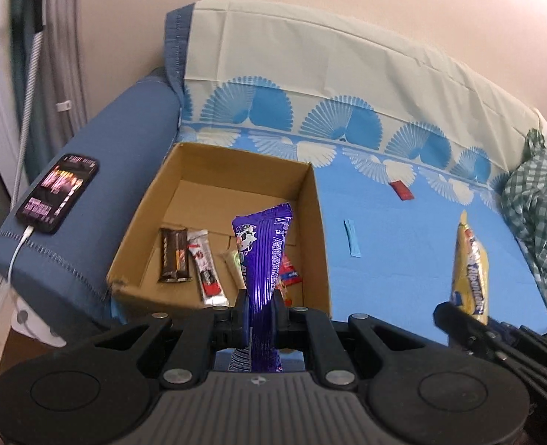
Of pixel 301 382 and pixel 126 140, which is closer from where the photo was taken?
pixel 301 382

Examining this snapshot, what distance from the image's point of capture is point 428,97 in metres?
0.721

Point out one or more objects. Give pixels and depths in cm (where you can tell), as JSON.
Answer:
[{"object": "green checked cloth", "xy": [534, 226]}, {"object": "red packet", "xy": [401, 190], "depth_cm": 75.2}, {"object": "brown bar", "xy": [173, 254], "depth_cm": 42.2}, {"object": "pale green-marked packet", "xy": [234, 266]}, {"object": "dark blue armrest", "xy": [92, 211], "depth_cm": 33.4}, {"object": "red-printed packet", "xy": [288, 274], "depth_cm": 45.1}]

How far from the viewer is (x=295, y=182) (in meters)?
0.564

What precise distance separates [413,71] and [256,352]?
2.897 ft

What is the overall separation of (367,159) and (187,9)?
2.300 feet

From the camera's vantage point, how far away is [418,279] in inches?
21.32

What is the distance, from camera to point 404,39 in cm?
63.3

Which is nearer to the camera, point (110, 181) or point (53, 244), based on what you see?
point (53, 244)

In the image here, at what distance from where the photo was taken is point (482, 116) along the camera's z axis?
2.435 feet

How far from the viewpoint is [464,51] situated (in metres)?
0.692

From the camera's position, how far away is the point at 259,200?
1.896ft

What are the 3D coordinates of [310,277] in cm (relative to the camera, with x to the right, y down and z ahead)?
(5.7, 8.5, 41.8)

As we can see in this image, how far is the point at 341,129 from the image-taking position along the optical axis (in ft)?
2.594

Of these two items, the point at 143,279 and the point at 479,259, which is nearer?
the point at 479,259

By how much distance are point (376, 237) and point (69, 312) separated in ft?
2.004

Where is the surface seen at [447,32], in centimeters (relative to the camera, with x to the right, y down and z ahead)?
(62.9, -67.6, 65.7)

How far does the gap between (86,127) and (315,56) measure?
0.604m
